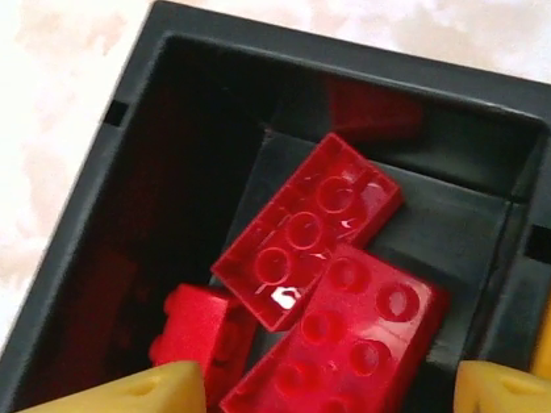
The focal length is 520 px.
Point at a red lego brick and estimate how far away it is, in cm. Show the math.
Position in the image: (335, 200)
Endpoints: (245, 305), (370, 162)
Apparent size = √((370 - 245)² + (305 - 162)²) = 190 px
Real size ≈ 6.3 cm
Distance = focal length × real size / apparent size = 520 × 6.3 / 190 = 17.2 cm
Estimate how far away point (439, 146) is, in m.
0.15
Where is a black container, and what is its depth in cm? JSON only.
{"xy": [218, 108], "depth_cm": 17.3}
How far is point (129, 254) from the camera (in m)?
0.15
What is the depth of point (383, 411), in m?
0.15
